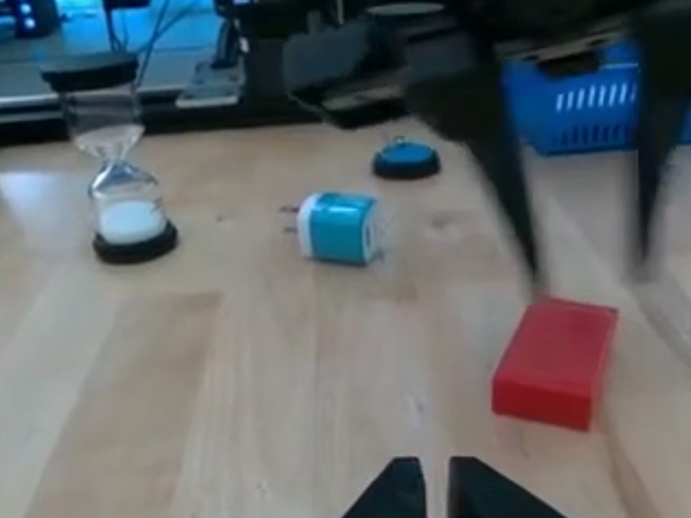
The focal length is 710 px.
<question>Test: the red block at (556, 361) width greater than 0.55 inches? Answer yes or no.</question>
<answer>Yes</answer>
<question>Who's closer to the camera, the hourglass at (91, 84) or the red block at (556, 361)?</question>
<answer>red block</answer>
